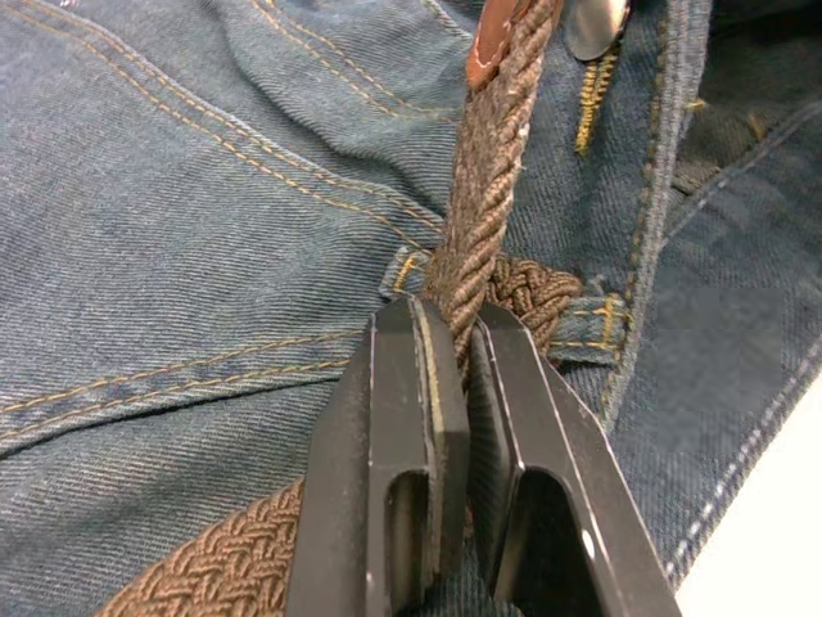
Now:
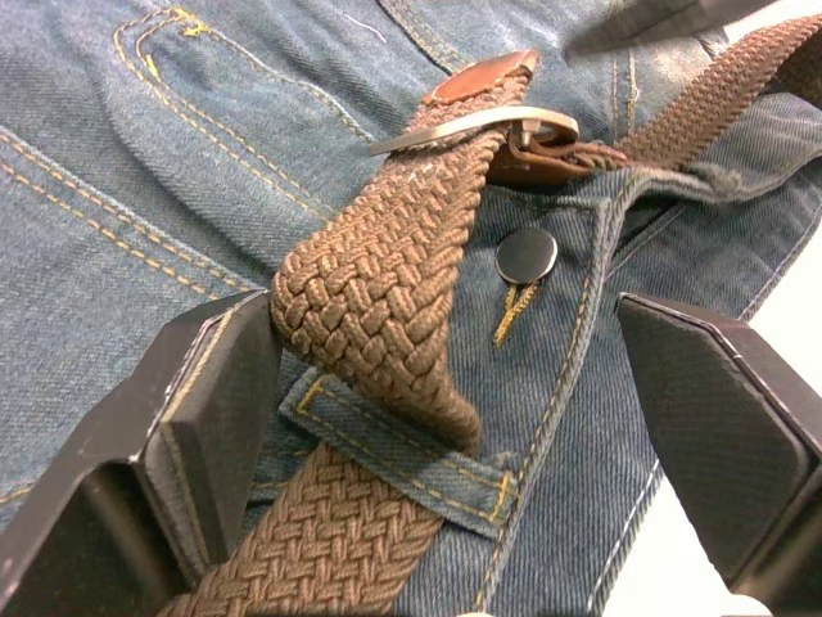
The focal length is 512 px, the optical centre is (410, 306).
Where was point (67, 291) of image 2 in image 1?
[197, 195]
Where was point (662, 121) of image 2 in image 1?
out of view
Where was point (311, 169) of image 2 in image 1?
[405, 78]
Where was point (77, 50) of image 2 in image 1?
out of view
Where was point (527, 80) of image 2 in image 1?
out of view
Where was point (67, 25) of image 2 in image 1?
out of view
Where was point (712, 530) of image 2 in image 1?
on the gripper
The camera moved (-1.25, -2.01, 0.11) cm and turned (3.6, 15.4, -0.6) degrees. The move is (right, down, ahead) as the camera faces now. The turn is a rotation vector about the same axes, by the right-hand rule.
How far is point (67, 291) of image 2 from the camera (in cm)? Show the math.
Match in image 1: (197, 195)
Lens distortion: small
With the camera's turn undone = (197, 195) rotated by (-3.6, -15.4, 0.6) degrees = (16, 209)
Parallax in y = 209 − 291 = -82 px
Pixels from centre = 209 − 306 = -97 px
Depth = (focal length × move down − pixels from centre × move ahead) / parallax = (512 × (-2.01) − (-97) × 0.11) / (-82) = (-1029.12 − (-10.67)) / (-82) = -1018.45 / (-82) = 12.4 cm
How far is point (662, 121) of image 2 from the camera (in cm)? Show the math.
Match in image 1: out of view, so can't triangulate
Depth ≈ 17.8 cm
